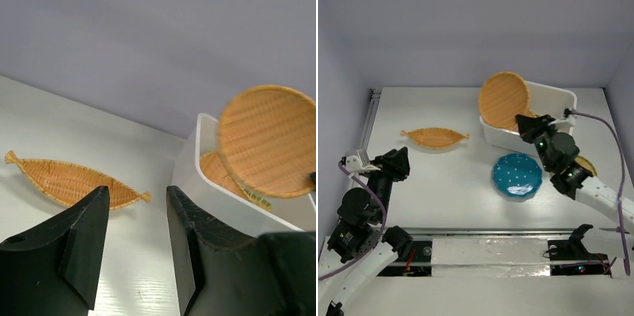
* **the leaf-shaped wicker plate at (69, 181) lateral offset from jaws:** 152 mm left
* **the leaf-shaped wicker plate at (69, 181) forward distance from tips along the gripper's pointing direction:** 220 mm
